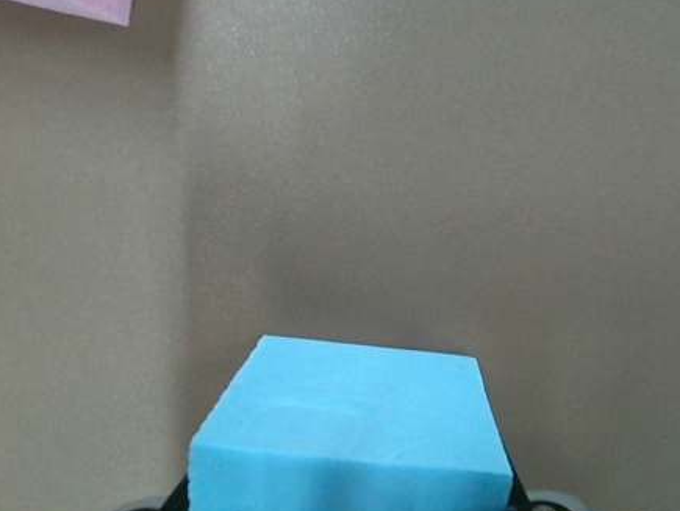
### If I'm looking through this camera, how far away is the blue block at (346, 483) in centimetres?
11.2 cm

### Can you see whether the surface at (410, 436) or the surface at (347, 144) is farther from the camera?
the surface at (347, 144)

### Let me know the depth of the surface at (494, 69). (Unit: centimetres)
15.4 cm

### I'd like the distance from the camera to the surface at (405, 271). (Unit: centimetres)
16.7 cm

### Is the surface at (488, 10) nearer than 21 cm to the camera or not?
yes

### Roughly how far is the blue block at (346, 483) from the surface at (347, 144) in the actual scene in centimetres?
8.7 cm

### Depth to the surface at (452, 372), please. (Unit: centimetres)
15.4 cm

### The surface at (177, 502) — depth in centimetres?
12.5 cm

